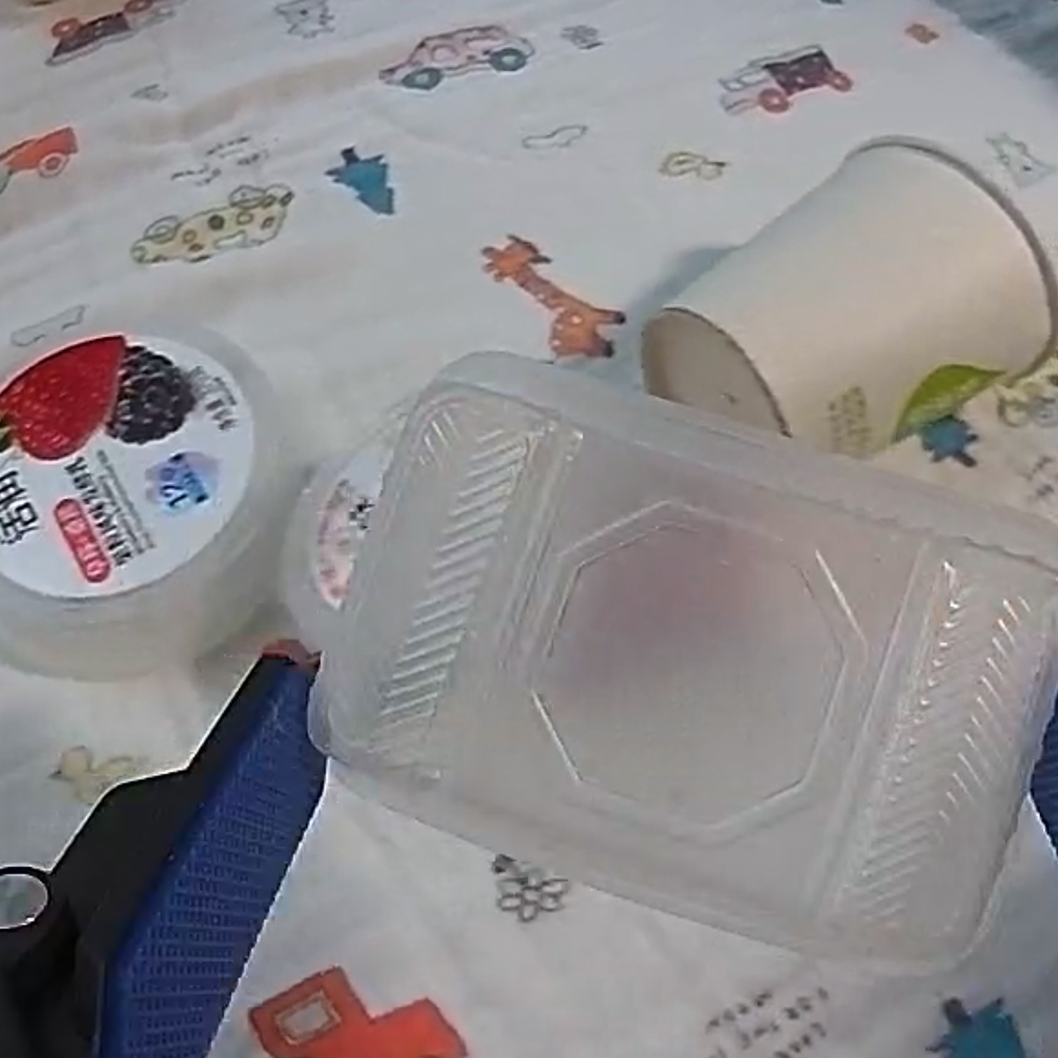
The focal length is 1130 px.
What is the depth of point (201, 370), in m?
0.253
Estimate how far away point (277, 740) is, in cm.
10.3
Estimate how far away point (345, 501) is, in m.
0.224
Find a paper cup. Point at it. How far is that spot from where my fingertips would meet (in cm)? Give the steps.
Where the fingertips would meet: pixel (677, 670), depth ≈ 13.1 cm
Paper cup: pixel (898, 290), depth ≈ 24.8 cm
Ahead = object depth - fingertip depth = 24.8 - 13.1 = 11.7 cm
Right of the fingertips ≈ 4.9 cm
Down from the fingertips ≈ -5.4 cm
Total distance = √(ahead² + right² + down²) = √(11.7² + 4.9² + (-5.4)²) = 13.8 cm
